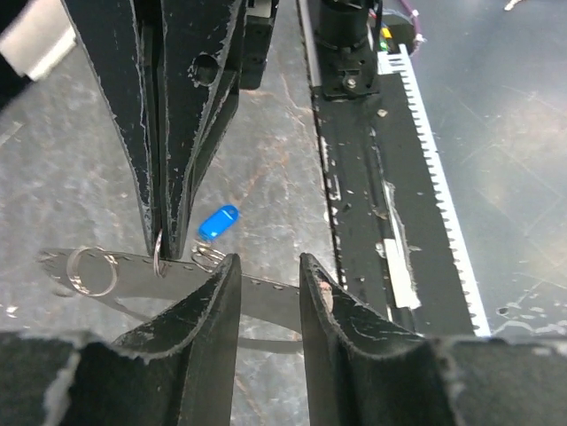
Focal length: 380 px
In this image, the depth of the spot at (249,249) is roughly 15.6in.
The spot at (243,397) and the spot at (387,68) sit about 16.3in from each other.
The distance between the lens and the spot at (212,362) is 3.1in.
Taking depth into account, the spot at (507,61) and the spot at (212,362) are 21.7in apart.
In the comparison between the spot at (479,239) and the spot at (507,61), the closer to the camera is the spot at (479,239).
In this photo, of the spot at (387,68) and the spot at (243,397), the one closer to the camera is the spot at (243,397).
